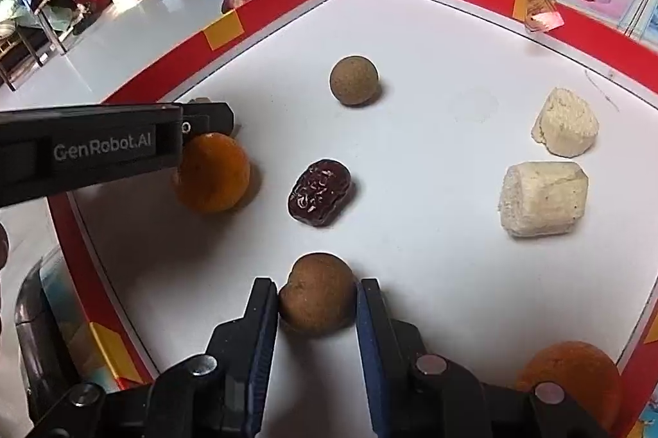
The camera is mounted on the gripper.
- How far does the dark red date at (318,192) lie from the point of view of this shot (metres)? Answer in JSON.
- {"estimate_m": 0.141}
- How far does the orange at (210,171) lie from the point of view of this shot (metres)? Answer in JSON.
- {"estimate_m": 0.147}
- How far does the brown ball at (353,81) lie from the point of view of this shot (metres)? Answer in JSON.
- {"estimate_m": 0.173}
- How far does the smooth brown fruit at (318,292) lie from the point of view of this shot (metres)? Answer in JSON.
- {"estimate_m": 0.115}
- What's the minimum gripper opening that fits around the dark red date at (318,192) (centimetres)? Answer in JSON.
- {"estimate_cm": 2.6}
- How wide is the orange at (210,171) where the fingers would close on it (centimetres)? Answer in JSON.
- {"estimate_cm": 3.0}
